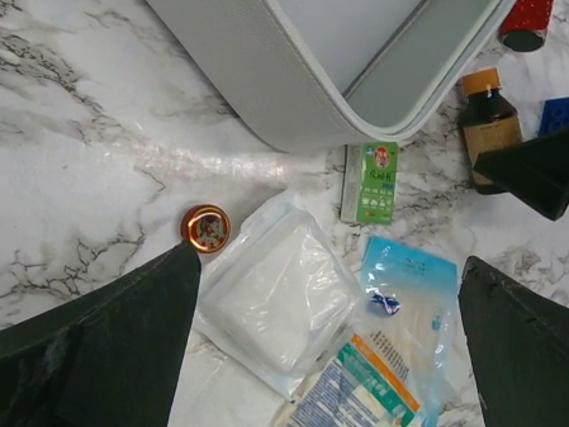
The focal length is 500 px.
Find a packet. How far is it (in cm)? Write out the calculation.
Position in the image: (276, 300)
Opposite edges: (229, 354), (324, 233)
Apparent size = √((324 − 229)² + (354 − 233)²) = 154 px
Real size ≈ 8.7 cm
Distance from the camera = focal length × real size ÷ apparent size = 500 × 8.7 ÷ 154 = 28.2 cm
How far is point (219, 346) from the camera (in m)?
0.27
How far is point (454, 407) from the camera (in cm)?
42.2
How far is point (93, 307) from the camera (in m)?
0.10
